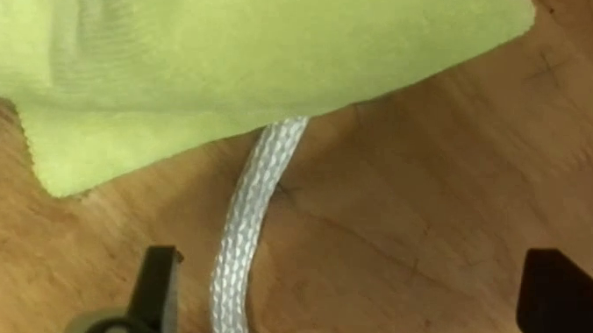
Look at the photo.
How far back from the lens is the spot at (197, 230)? The spot at (197, 230) sits 231 millimetres from the camera.
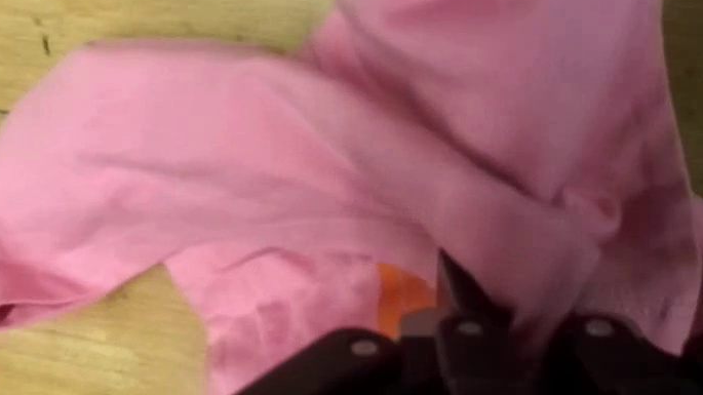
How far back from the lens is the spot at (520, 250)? The spot at (520, 250) sits 141 millimetres from the camera.
